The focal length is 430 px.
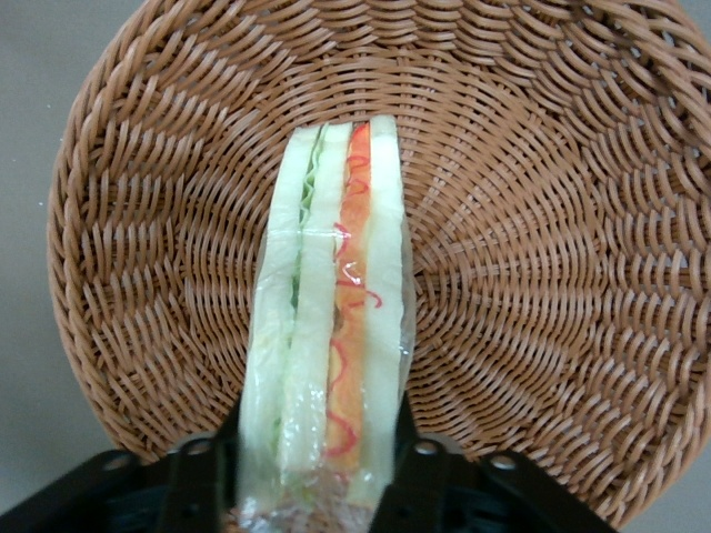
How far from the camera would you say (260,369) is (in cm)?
13.4

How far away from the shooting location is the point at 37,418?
276mm

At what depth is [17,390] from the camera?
0.272m

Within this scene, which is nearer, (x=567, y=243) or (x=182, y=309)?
(x=567, y=243)

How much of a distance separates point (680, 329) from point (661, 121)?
0.085 metres

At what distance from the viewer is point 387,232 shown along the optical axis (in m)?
0.150

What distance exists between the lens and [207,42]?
0.570 ft

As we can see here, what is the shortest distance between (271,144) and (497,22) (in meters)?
0.112

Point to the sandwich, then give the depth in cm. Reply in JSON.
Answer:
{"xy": [333, 333], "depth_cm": 13.5}

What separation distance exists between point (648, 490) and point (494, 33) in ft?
0.665

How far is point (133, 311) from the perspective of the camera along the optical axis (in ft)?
0.704

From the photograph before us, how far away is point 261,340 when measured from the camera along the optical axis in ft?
0.450

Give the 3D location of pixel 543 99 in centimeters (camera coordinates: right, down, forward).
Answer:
(8.2, -7.6, 18.9)

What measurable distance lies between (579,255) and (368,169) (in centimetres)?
11.4

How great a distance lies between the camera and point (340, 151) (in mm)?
170

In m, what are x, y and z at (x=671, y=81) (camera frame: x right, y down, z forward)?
(0.107, -0.065, 0.147)

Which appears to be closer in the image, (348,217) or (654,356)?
(348,217)

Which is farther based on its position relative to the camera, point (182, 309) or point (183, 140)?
point (182, 309)
